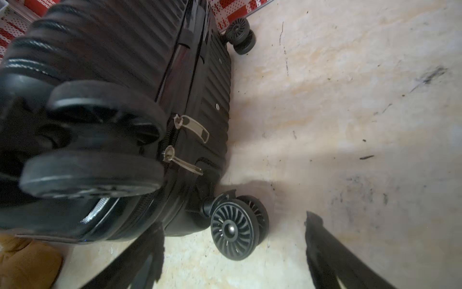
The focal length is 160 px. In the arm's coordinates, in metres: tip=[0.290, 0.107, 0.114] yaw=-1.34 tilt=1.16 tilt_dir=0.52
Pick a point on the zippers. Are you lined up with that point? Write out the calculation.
Zippers: pixel (191, 128)
Spot straight below the gripper: (287, 248)
Gap right in the picture ≈ -0.055 m
Gap up in the picture ≈ 0.102 m
Picture right, in the arm's axes = (cos(yaw), sin(yaw)) = (cos(-1.34), sin(-1.34)) = (0.229, -0.973)
Picture up, in the arm's axes = (-sin(yaw), cos(yaw)) = (0.973, 0.229)
Move = gap right · picture right + gap up · picture up = -0.055 · (0.229, -0.973) + 0.102 · (0.973, 0.229) = (0.087, 0.077) m
Target = tip + move = (0.290, 0.107) + (0.087, 0.077) = (0.377, 0.184) m
Length of the move = √(0.087² + 0.077²) = 0.116 m
Lined up (within 0.02 m)? 0.116 ≥ 0.02, so no
